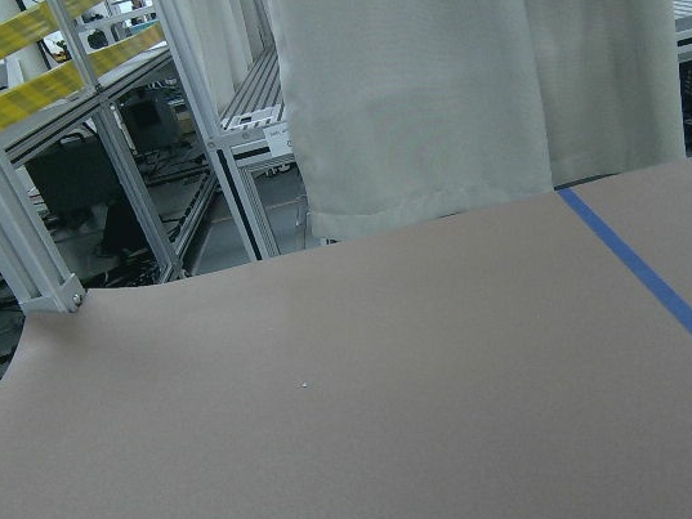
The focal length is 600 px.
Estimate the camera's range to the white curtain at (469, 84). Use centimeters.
94.4 centimeters
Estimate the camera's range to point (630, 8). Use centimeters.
86.4 centimeters
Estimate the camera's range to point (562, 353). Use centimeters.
29.2 centimeters
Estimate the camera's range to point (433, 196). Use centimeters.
104.4 centimeters
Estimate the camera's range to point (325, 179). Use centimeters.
101.9 centimeters
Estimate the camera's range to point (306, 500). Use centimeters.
25.5 centimeters
